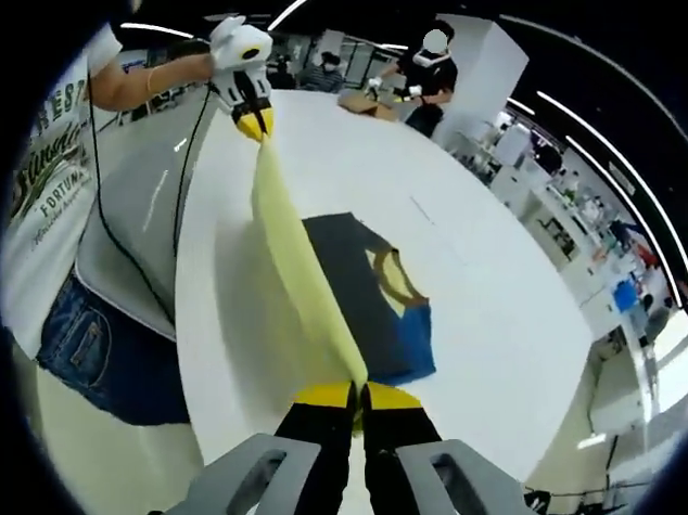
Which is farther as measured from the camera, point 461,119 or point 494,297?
point 461,119

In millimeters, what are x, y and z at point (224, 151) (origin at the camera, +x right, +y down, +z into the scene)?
(-361, -326, 575)

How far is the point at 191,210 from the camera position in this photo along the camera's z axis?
395mm

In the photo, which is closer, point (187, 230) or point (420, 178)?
point (187, 230)

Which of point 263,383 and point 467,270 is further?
point 467,270

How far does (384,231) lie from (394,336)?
0.800 ft

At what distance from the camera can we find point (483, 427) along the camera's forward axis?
0.763ft

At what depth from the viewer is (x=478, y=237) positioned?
0.579m

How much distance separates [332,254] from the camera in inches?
15.09

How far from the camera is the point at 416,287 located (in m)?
0.397

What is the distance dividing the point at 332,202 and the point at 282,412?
1.386 ft

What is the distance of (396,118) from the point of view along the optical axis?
131.8 cm

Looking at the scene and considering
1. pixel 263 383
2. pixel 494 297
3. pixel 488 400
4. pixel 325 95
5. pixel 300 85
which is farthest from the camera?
pixel 300 85

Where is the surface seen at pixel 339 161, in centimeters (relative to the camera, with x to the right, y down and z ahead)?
(-1.7, -29.5, 66.0)

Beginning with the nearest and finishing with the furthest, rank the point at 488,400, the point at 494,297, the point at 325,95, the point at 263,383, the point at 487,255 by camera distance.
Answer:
the point at 263,383, the point at 488,400, the point at 494,297, the point at 487,255, the point at 325,95

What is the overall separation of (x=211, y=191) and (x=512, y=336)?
2.415 feet

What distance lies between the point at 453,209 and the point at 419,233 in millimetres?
226

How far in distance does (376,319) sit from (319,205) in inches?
11.04

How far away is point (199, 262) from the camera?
322 mm

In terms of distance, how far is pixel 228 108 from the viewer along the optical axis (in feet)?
0.759

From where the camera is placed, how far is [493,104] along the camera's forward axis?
224.9 centimetres

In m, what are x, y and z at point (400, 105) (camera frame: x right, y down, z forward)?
(0.374, -1.056, 1.304)

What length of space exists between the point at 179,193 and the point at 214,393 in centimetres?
44.4
